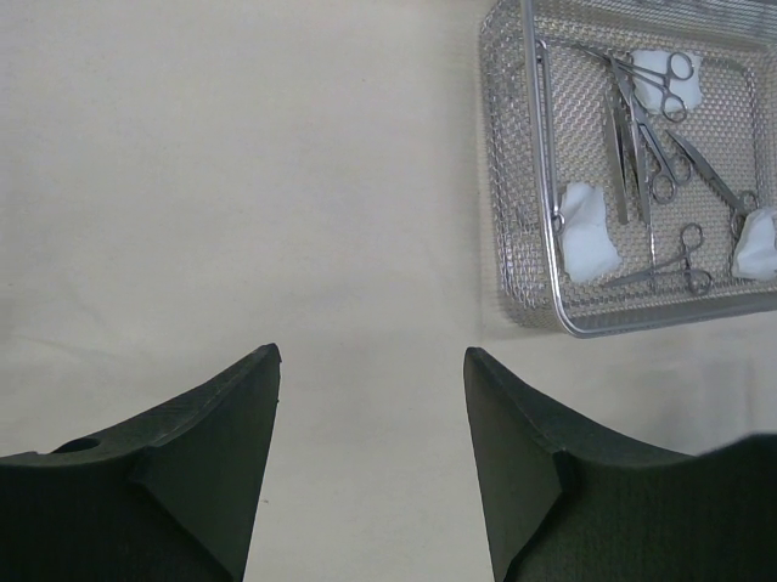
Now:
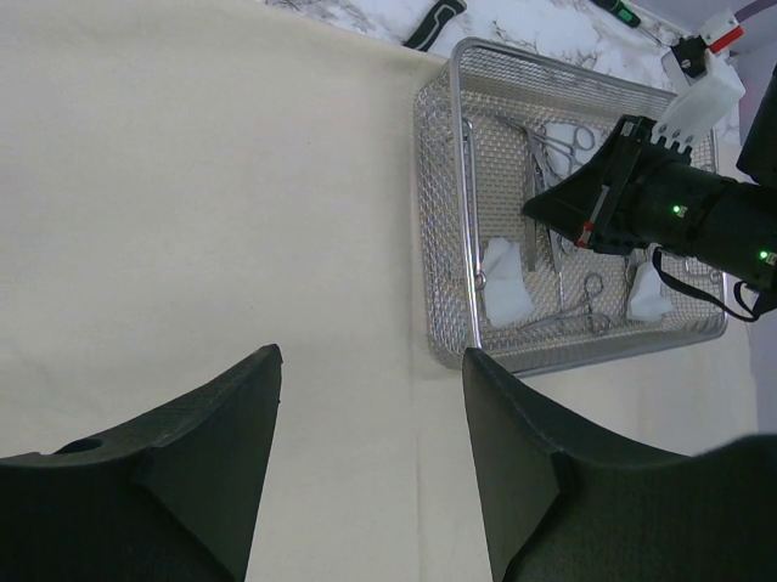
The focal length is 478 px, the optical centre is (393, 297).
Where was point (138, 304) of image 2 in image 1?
[190, 253]
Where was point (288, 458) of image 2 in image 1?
[349, 419]
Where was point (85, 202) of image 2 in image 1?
[135, 148]
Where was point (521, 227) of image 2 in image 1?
[605, 171]
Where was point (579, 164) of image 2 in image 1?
[674, 97]
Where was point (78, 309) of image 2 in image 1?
[132, 258]
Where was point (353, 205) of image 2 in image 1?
[413, 148]
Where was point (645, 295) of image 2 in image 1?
[755, 249]
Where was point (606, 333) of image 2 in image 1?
[706, 293]
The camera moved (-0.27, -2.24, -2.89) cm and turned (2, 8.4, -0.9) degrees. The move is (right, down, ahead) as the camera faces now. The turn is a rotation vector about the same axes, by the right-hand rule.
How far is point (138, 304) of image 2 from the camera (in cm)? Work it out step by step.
Match in image 1: (190, 253)
Lens distortion: small
Corrected for the turn = (190, 253) rotated by (-2, -8.4, 0.9) degrees = (103, 263)
Parallax in y = 263 − 304 = -41 px
Pixels from centre = 263 − 297 = -34 px
Depth = (focal length × move down − pixels from centre × move ahead) / parallax = (478 × (-2.24) − (-34) × (-2.89)) / (-41) = (-1070.72 − 98.26) / (-41) = -1168.98 / (-41) = 28.5 cm
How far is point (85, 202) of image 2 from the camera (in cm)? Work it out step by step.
Match in image 1: (135, 148)
Lens distortion: small
Corrected for the turn = (135, 148) rotated by (-2, -8.4, 0.9) degrees = (42, 148)
Parallax in y = 148 − 202 = -54 px
Pixels from centre = 148 − 297 = -149 px
Depth = (focal length × move down − pixels from centre × move ahead) / parallax = (478 × (-2.24) − (-149) × (-2.89)) / (-54) = (-1070.72 − 430.61) / (-54) = -1501.33 / (-54) = 27.8 cm
